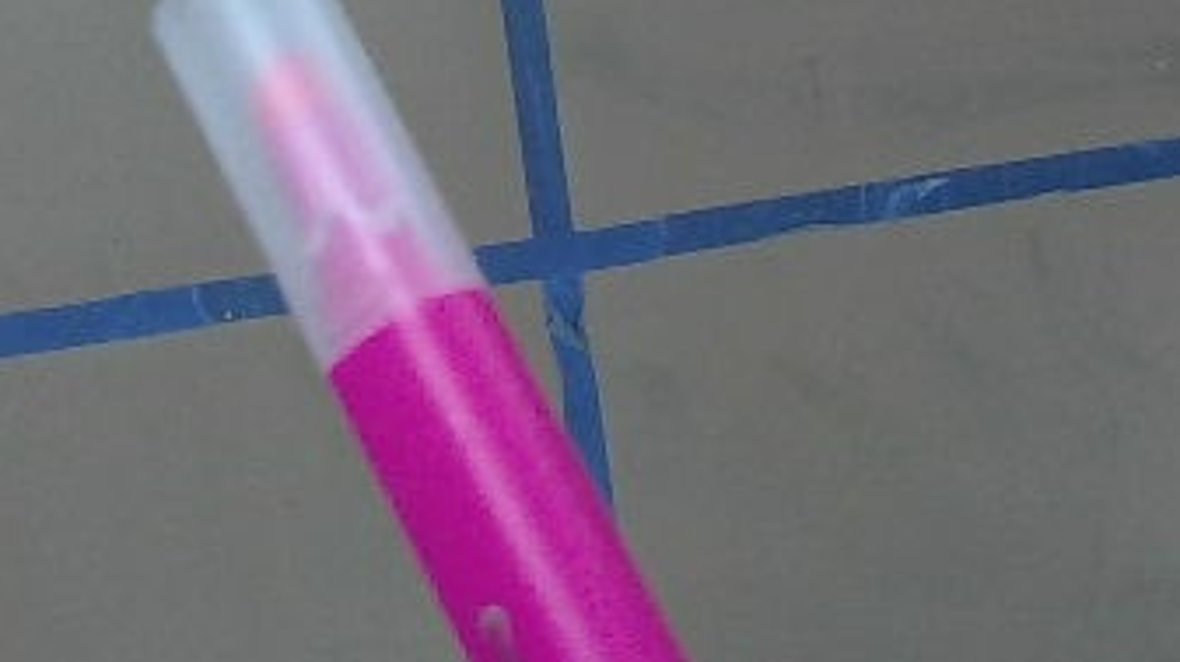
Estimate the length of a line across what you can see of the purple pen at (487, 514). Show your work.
True size ≈ 1.5 cm
Edges: (418, 552), (578, 466)
Apparent size = √((578 − 418)² + (552 − 466)²) = 182 px
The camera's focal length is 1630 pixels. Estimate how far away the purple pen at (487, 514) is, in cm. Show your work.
Depth = focal length × true size ÷ apparent size = 1630 × 1.5 ÷ 182 = 13.4 cm
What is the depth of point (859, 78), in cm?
40.3
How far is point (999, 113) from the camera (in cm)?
40.8
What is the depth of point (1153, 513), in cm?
41.8
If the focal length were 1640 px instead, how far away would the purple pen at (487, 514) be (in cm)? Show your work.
Depth = focal length × true size ÷ apparent size = 1640 × 1.5 ÷ 182 = 13.5 cm
